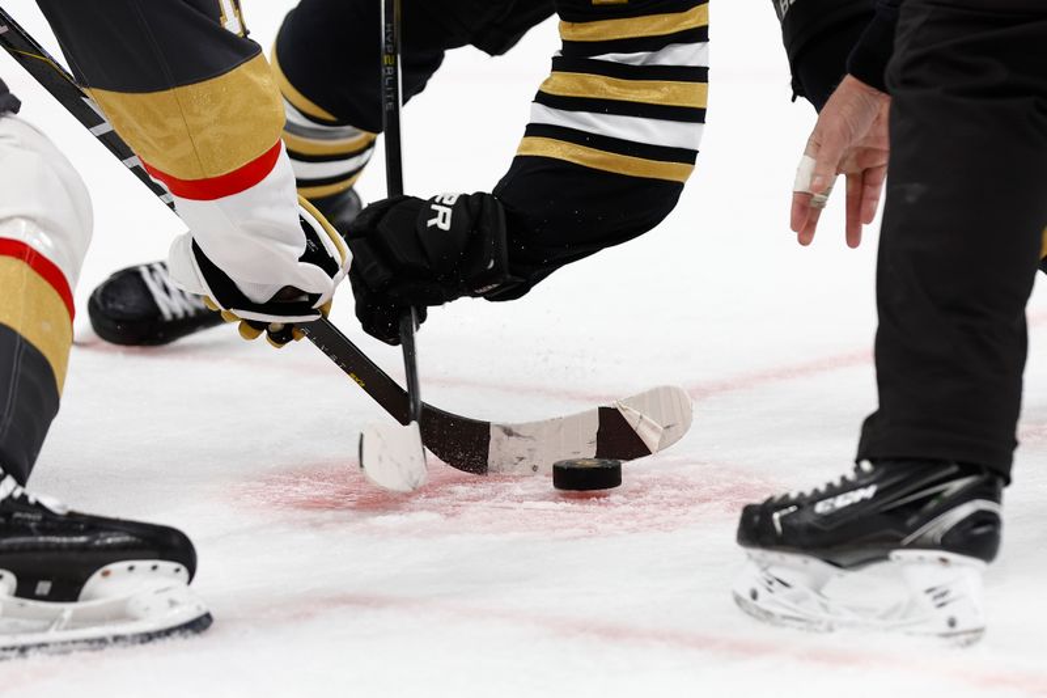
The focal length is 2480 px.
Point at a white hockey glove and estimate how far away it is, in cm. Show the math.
Pixel: (261, 263)
Edge pixels: (173, 242), (338, 283)
Apparent size = sqrt((338 - 173)**2 + (283 - 242)**2) = 170 px
Real size ~ 18.0 cm
Depth = focal length * real size / apparent size = 2480 * 18.0 / 170 = 262.6 cm
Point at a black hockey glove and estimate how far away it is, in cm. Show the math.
Pixel: (424, 256)
Edge pixels: (352, 288), (504, 220)
Apparent size = sqrt((504 - 352)**2 + (288 - 220)**2) = 167 px
Real size ~ 19.1 cm
Depth = focal length * real size / apparent size = 2480 * 19.1 / 167 = 283.6 cm
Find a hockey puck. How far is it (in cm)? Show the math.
Pixel: (586, 474)
Edge pixels: (552, 476), (621, 473)
Apparent size = sqrt((621 - 552)**2 + (476 - 473)**2) = 69 px
Real size ~ 7.3 cm
Depth = focal length * real size / apparent size = 2480 * 7.3 / 69 = 262.4 cm
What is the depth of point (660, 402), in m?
2.762
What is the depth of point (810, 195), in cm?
276.3
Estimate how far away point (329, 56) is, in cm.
331.9
